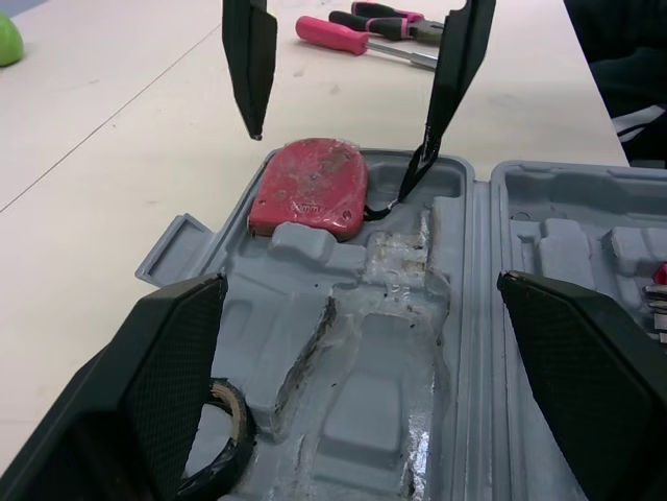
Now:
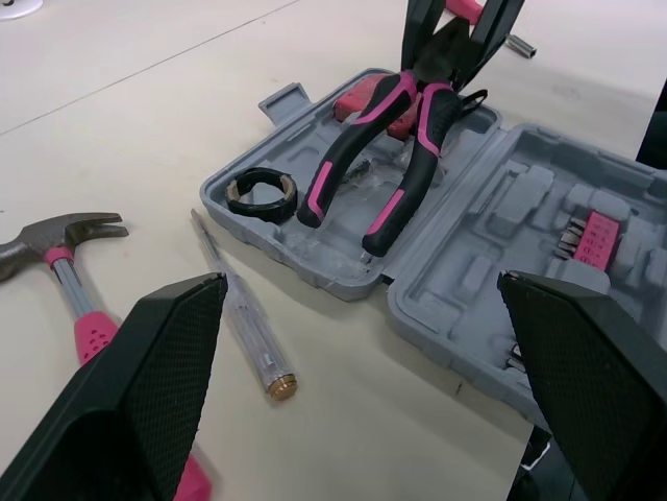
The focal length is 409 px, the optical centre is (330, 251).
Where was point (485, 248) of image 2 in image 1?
hidden
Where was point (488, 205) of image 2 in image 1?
hidden
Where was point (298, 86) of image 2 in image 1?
[187, 218]
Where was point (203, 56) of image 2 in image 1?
[41, 205]
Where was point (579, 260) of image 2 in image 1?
out of view
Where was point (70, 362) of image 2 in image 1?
out of view
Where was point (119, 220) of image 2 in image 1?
out of view
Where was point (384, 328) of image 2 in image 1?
out of view
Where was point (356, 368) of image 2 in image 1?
out of view
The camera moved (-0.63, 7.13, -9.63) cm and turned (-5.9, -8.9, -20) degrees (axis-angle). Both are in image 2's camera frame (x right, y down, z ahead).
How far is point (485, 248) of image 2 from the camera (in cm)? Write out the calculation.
In image 1: hidden, so can't triangulate
Depth ≈ 23.1 cm
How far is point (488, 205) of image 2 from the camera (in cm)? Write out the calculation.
In image 1: hidden, so can't triangulate
Depth ≈ 25.1 cm
